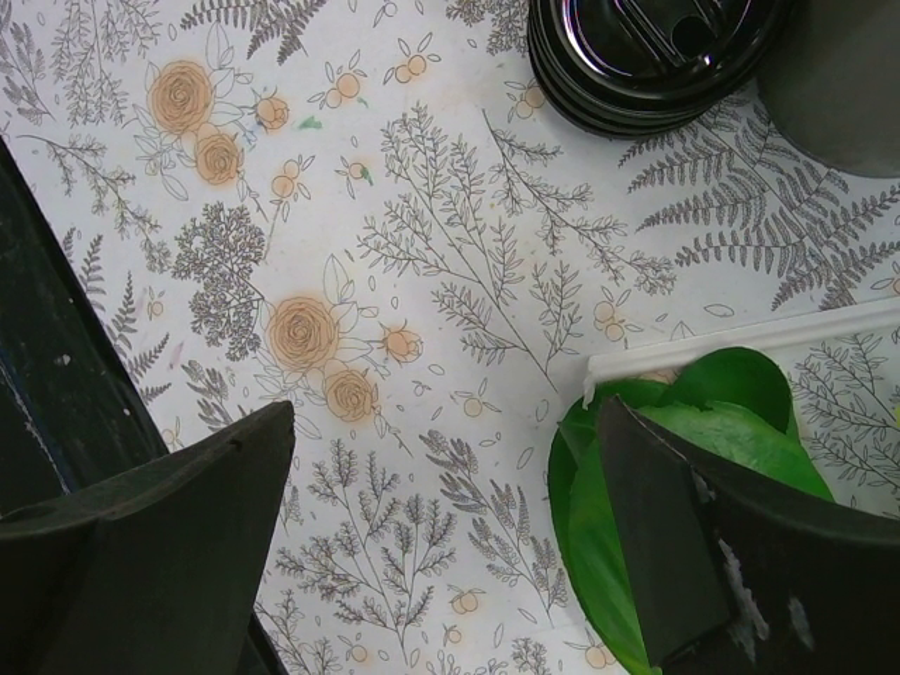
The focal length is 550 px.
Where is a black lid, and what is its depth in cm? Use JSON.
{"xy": [626, 66], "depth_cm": 20.5}
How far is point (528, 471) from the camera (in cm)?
26.7
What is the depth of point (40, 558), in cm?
5.8
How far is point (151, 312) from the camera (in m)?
0.31
